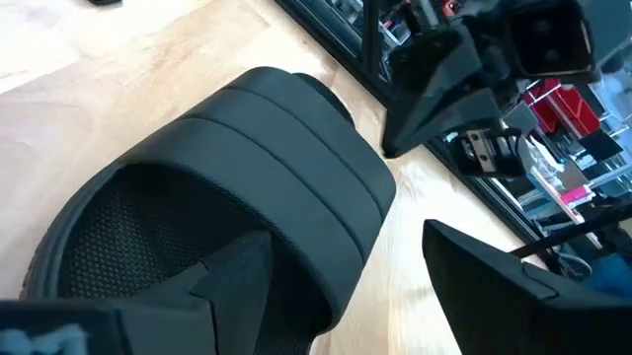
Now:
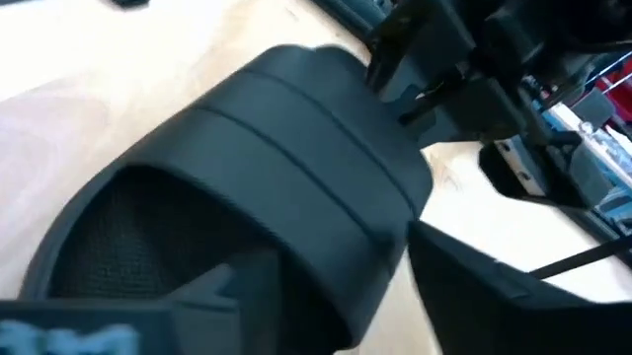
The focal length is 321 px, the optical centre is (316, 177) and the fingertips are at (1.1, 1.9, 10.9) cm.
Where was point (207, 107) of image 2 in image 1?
[204, 117]
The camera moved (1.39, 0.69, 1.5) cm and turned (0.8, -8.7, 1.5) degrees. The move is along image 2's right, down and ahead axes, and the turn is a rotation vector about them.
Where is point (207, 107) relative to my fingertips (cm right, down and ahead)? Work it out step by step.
Same point in image 1: (204, 117)
Lens distortion: small
Corrected for the turn = (204, 117) rotated by (-0.8, 8.7, -1.5) degrees = (255, 126)
Disparity in x = 255 - 207 = 48 px
Pixels from centre = 255 - 316 = -61 px
Depth = (focal length * move right - pixels from centre * move ahead) / disparity = (321 * 1.39 - (-61) * 1.5) / 48 = (446.19 - (-91.5)) / 48 = 537.69 / 48 = 11.2 cm
Right of the camera = (x - centre x) * depth / focal length = (207 - 316) * 11.2 / 321 = -3.8 cm
Down from the camera = (y - centre y) * depth / focal length = (107 - 177) * 11.2 / 321 = -2.4 cm
Offset = (right, down, depth) - fingertips = (-3.8, -2.4, 11.2) - (1.1, 1.9, 10.9) = (-4.9, -4.3, 0.3) cm
Is that point where the fingertips would close? no
